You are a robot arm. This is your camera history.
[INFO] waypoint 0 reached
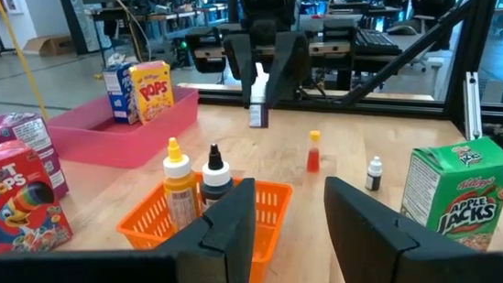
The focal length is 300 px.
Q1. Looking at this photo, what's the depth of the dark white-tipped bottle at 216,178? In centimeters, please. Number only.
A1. 29.2

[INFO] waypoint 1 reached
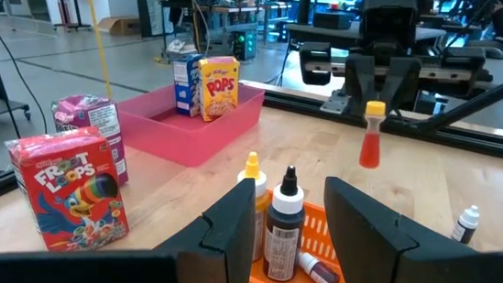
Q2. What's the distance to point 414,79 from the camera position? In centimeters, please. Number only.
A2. 29.8

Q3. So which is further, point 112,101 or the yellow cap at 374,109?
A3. point 112,101

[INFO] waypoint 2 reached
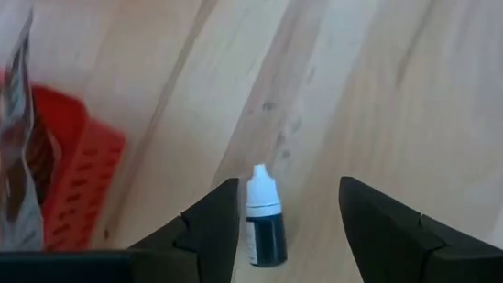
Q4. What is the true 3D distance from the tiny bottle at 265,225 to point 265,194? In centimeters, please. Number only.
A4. 1.5

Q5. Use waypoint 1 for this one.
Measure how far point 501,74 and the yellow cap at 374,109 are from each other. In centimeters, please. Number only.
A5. 86.1

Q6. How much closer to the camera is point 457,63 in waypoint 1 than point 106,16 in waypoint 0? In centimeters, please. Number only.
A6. 391.7

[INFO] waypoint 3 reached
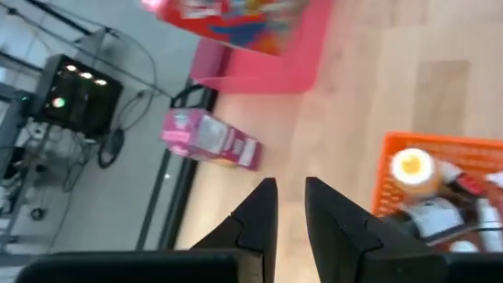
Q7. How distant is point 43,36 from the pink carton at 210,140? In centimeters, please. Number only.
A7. 403.3

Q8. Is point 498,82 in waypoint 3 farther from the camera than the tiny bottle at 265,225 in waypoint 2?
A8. Yes

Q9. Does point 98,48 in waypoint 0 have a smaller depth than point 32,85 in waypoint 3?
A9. No

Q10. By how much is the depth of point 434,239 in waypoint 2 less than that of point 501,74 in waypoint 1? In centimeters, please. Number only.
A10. 78.0

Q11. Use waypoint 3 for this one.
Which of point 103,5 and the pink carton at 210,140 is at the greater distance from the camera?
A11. point 103,5

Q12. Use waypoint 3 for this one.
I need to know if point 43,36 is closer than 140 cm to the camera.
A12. No

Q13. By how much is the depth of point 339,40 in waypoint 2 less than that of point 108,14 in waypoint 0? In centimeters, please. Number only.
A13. 403.4

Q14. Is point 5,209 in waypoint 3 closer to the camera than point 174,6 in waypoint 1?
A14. Yes

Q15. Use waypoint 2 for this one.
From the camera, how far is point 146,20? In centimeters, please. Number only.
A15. 17.6

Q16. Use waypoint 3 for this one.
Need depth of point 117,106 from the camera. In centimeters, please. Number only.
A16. 236.4

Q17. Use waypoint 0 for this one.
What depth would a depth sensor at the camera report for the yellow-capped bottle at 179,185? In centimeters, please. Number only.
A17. 31.2

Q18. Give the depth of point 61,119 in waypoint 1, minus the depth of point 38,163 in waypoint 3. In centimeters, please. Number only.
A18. -240.7

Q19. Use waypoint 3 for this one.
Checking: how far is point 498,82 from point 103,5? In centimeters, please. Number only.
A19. 366.6

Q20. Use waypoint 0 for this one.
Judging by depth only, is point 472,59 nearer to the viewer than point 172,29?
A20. Yes

